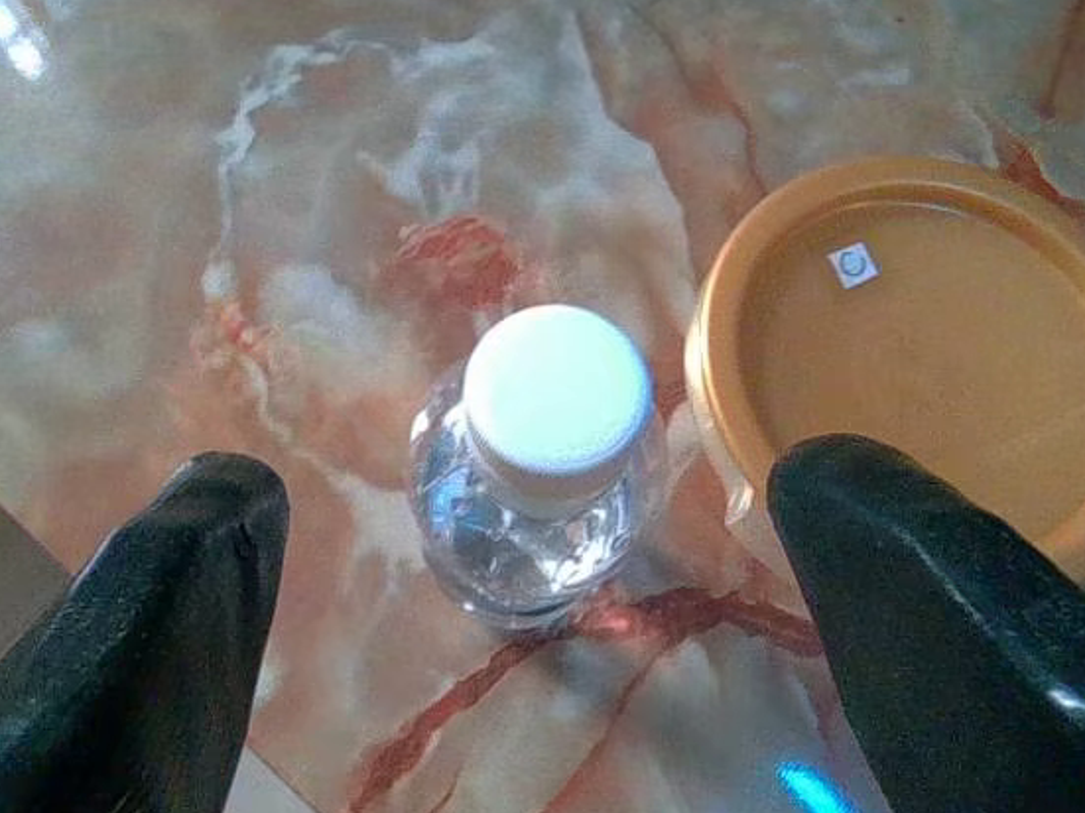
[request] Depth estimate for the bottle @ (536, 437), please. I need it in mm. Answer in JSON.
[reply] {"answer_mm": 124}
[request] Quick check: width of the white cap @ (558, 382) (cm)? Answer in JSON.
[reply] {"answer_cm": 3.0}
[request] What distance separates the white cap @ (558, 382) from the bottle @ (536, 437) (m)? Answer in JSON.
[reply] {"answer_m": 0.010}
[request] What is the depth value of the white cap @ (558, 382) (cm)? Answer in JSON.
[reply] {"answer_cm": 12.6}
